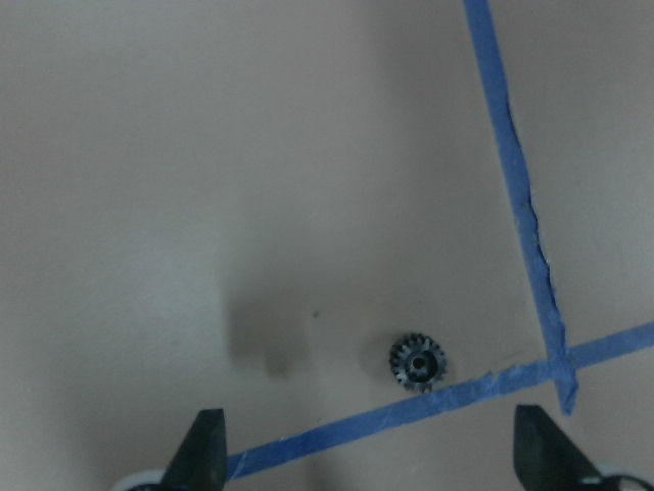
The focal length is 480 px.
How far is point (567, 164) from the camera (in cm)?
18.4
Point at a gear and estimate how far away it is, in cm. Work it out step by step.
Location: (419, 363)
Endpoints: (396, 343), (438, 381)
Span in the image = √((438 − 396)² + (381 − 343)²) = 57 px
Real span ≈ 2.3 cm
Distance = focal length × real span ÷ span in the image = 480 × 2.3 ÷ 57 = 19.4 cm
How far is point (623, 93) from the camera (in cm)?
18.2
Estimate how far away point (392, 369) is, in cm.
18.7
